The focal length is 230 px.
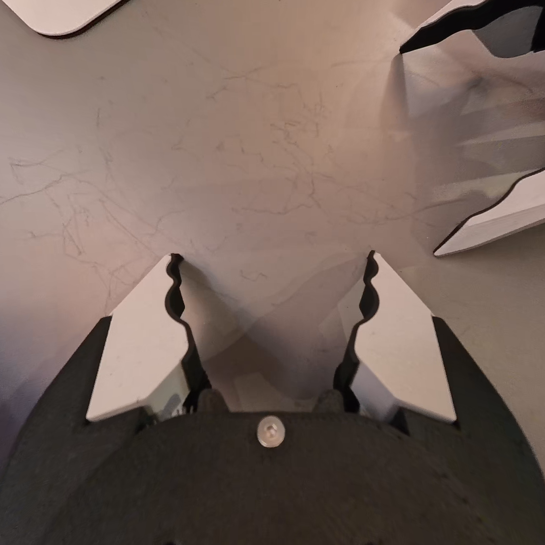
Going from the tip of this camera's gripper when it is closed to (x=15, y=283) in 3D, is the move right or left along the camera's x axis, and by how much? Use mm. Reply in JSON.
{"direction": "left", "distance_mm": 163}

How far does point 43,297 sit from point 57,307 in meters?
0.011

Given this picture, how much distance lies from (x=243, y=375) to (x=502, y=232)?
0.161 metres

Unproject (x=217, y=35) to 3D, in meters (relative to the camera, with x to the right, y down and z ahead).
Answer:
(-0.043, -0.186, 0.179)

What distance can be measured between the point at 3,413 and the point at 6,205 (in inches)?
5.15

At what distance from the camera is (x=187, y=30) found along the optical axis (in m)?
0.180

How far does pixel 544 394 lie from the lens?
0.132 metres

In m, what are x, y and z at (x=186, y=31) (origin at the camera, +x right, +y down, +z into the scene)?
(-0.068, -0.190, 0.180)

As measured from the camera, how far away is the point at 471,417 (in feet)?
0.180

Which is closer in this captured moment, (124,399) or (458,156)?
(124,399)

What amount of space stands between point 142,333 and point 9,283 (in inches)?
5.58

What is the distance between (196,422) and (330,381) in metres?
0.103

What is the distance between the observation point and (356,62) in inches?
6.86

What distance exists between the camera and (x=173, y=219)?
0.153m

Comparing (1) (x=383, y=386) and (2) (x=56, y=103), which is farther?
(2) (x=56, y=103)

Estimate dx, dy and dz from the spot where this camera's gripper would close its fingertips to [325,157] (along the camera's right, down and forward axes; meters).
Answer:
(0.037, -0.065, 0.009)

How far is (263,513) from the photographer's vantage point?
0.039 meters

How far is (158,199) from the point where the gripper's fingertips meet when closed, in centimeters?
8.5

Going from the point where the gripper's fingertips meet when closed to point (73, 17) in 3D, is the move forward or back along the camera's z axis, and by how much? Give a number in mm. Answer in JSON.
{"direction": "forward", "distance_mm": 26}

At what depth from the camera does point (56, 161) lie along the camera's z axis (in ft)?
0.526

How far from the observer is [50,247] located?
14.9cm

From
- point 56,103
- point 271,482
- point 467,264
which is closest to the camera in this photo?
point 271,482

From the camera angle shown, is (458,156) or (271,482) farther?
(458,156)

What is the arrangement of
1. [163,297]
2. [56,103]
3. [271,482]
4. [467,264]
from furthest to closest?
[56,103], [467,264], [163,297], [271,482]

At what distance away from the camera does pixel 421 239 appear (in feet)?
0.490

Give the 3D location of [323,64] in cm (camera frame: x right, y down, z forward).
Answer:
(3.9, -15.8, 17.4)

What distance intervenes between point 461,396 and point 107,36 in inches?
12.00
